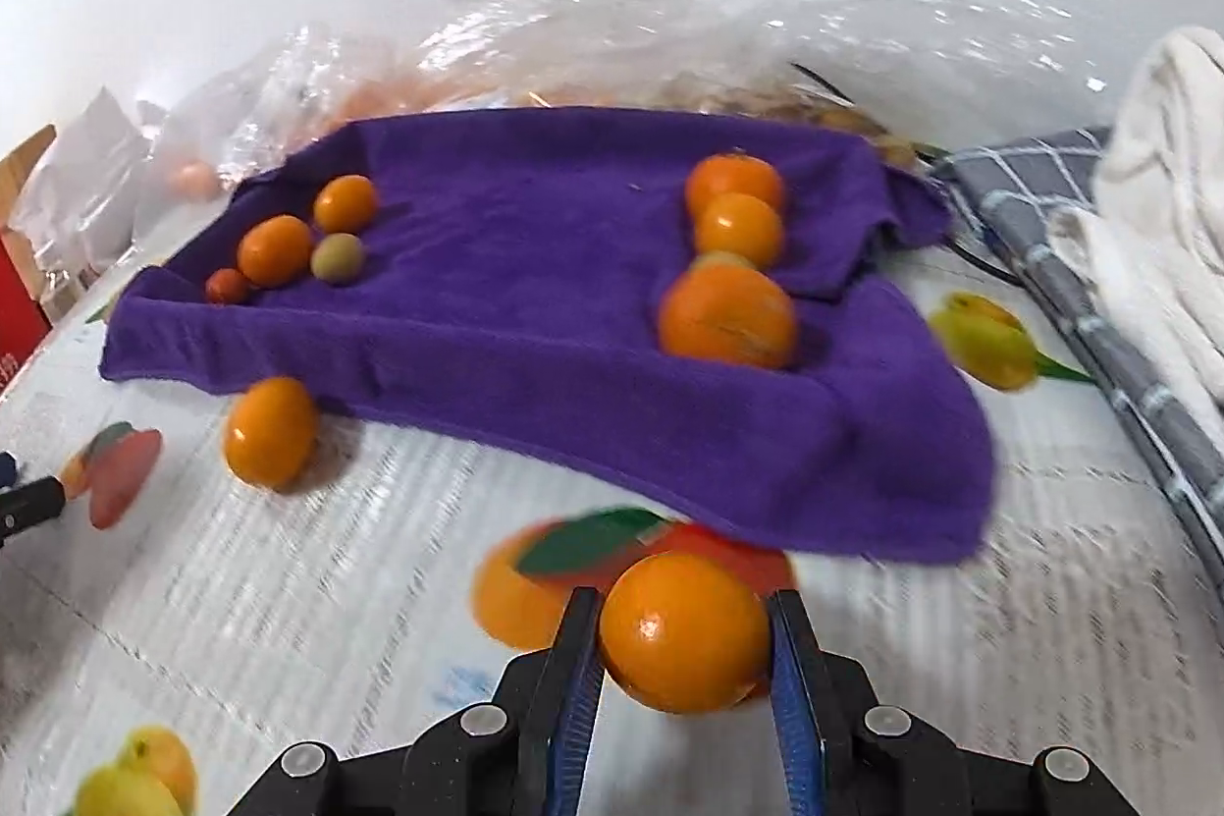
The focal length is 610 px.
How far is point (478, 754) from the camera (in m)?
0.069
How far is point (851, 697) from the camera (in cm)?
8.4
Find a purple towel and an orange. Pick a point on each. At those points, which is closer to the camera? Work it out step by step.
Purple towel: pixel (528, 238), depth ≈ 25.7 cm
Orange: pixel (681, 632), depth ≈ 9.9 cm
Depths: 9.9 < 25.7
Closer to the camera: orange
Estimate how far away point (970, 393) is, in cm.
15.6
